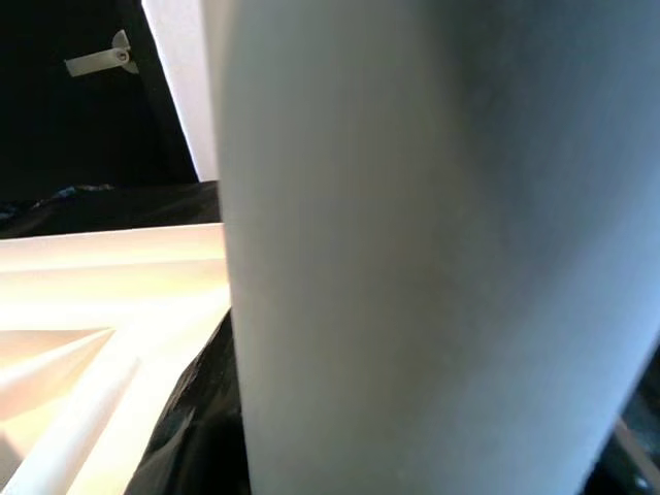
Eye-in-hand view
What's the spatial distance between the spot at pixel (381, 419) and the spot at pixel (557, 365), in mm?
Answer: Approx. 21 millimeters.
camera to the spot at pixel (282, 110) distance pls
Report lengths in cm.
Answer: Approx. 8.2 centimeters.
